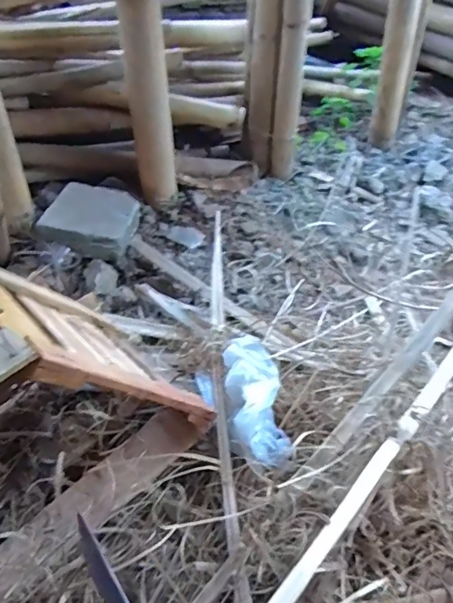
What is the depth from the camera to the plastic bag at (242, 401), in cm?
78.5
